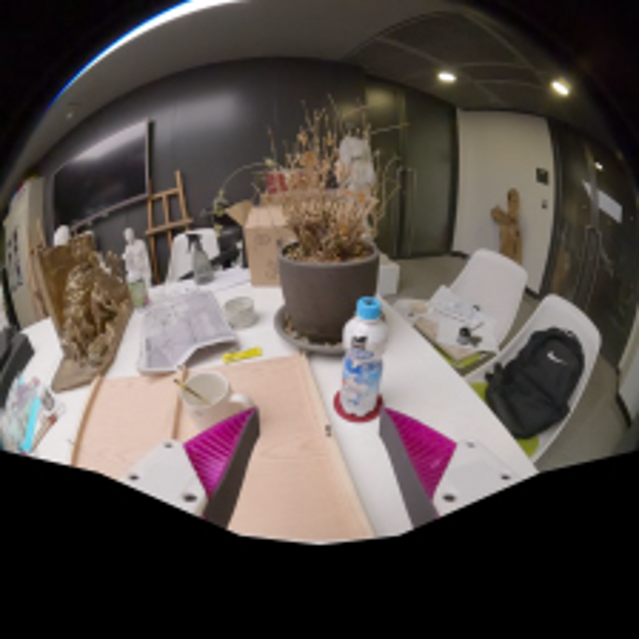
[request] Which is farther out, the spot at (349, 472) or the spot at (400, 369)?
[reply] Probably the spot at (400, 369).
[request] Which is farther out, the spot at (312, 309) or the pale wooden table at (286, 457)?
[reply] Probably the spot at (312, 309).
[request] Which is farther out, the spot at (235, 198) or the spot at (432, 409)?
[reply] Probably the spot at (235, 198).
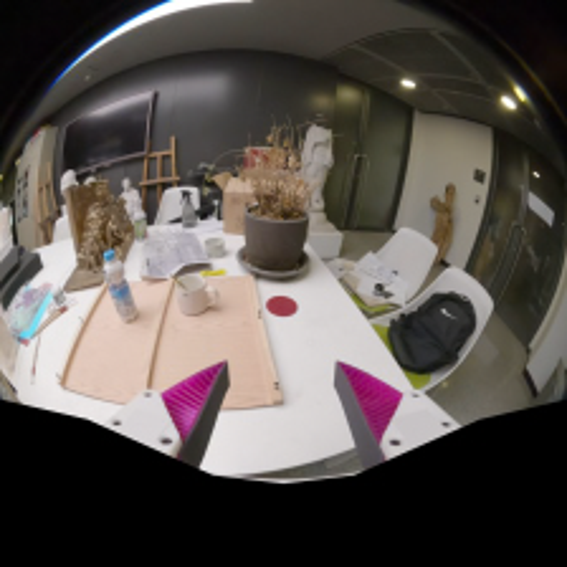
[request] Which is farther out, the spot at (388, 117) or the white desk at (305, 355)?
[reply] Probably the spot at (388, 117).
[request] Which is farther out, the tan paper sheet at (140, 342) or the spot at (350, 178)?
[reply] Probably the spot at (350, 178).
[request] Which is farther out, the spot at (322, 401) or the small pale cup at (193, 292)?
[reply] Probably the small pale cup at (193, 292).
